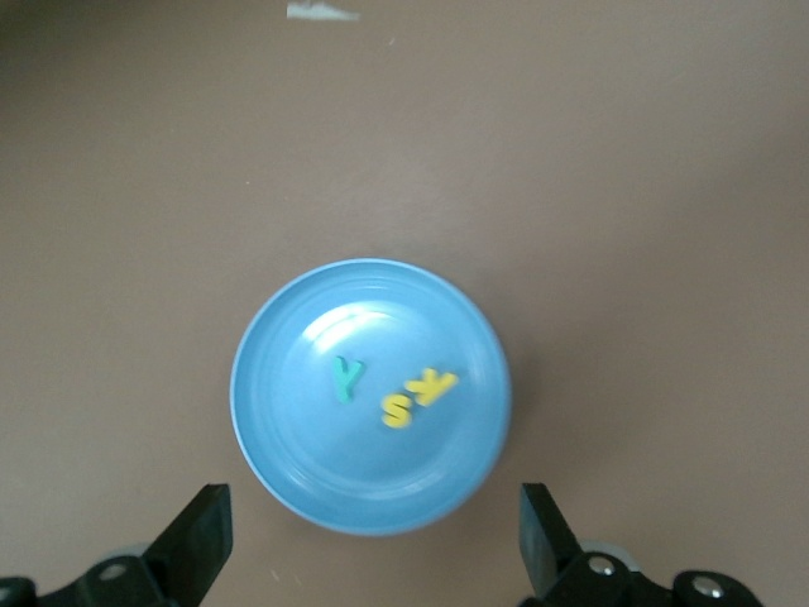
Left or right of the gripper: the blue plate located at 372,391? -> left
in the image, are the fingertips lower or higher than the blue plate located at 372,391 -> lower
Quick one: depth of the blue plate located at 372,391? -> 36.3 centimetres
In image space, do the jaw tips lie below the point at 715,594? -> no
